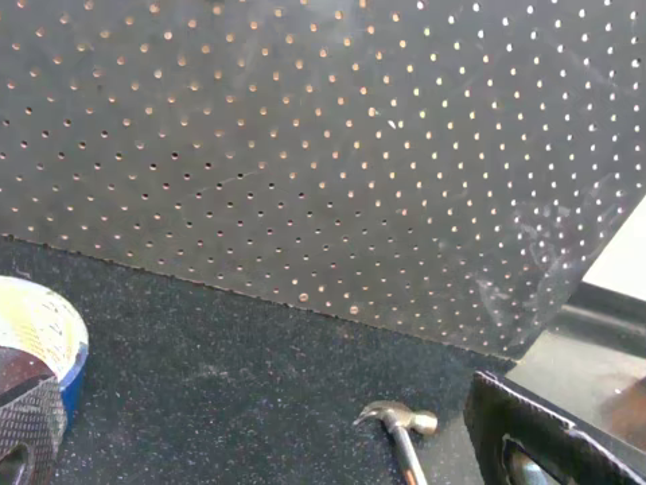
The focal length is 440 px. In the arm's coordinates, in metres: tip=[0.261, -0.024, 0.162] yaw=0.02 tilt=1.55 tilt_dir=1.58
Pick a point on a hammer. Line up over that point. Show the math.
Hammer: at (400, 421)
Where the gripper would land: below the image
Error right in the image: about 0.151 m
Error up in the image: about 0.138 m
Image right, in the arm's axes = (cos(yaw), sin(yaw)) = (cos(0.02), sin(0.02)) = (1.000, 0.020)
Image up, in the arm's axes = (-sin(yaw), cos(yaw)) = (-0.020, 1.000)
Move = error right * image right + error up * image up = 0.151 * (1.000, 0.020) + 0.138 * (-0.020, 1.000) = (0.148, 0.141) m
Goal = tip + move = (0.261, -0.024) + (0.148, 0.141) = (0.409, 0.117) m
Length of the move = sqrt(0.148^2 + 0.141^2) = 0.204 m
Already lined up (within 0.02 m)? 0.204 >= 0.02, so no
